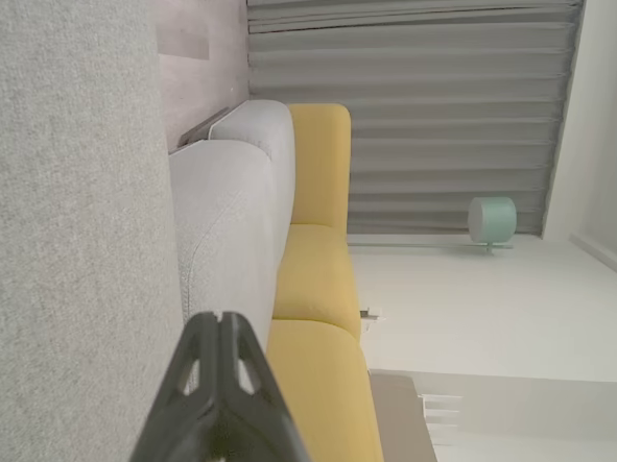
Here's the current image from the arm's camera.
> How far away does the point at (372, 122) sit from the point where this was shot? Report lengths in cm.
It's 366 centimeters away.
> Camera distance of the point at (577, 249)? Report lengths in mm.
About 3683 millimeters from the camera.
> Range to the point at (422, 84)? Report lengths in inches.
The camera is 142 inches from the point at (422, 84).
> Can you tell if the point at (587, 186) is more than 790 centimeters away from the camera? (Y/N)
N
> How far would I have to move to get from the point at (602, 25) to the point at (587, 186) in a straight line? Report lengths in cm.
The distance is about 96 centimeters.
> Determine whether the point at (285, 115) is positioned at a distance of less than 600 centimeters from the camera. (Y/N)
Y
